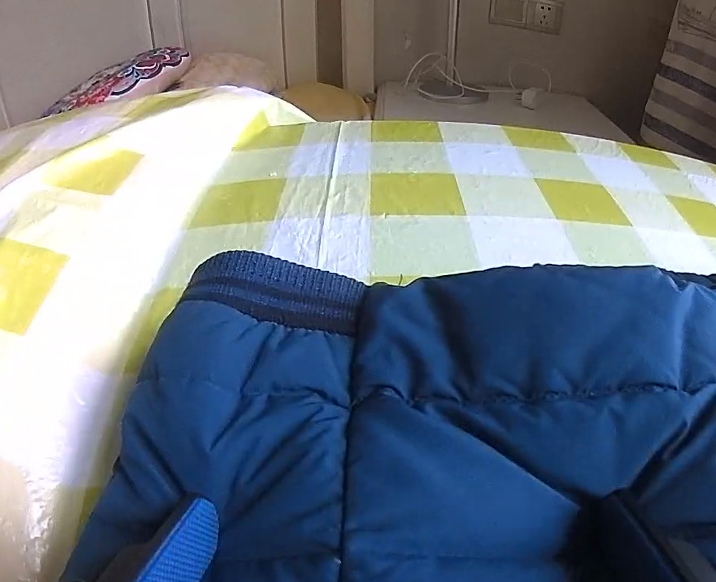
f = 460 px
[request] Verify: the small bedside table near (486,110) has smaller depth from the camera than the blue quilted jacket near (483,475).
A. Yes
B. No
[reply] B
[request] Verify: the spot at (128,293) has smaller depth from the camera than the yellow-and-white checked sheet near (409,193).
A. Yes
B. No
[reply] A
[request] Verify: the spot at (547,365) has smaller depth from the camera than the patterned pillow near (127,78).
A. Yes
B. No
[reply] A
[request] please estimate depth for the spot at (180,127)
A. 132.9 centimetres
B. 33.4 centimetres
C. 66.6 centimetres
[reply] B
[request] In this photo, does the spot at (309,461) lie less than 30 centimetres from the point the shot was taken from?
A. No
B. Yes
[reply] B
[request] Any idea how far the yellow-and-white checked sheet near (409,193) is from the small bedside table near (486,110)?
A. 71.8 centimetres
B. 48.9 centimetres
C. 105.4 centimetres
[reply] A
